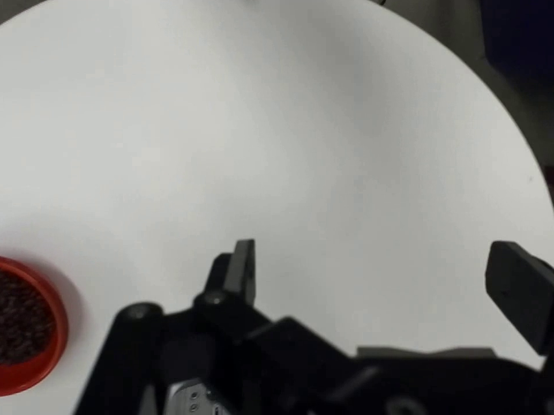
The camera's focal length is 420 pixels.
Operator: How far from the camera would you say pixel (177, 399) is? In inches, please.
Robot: 21.8 in.
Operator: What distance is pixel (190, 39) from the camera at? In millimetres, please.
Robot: 467 mm.
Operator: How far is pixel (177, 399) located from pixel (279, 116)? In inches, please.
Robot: 15.1 in.
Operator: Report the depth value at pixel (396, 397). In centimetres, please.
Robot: 7.4 cm.
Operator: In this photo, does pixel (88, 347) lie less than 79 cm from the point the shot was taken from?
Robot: Yes.
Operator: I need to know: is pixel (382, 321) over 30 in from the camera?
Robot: No.
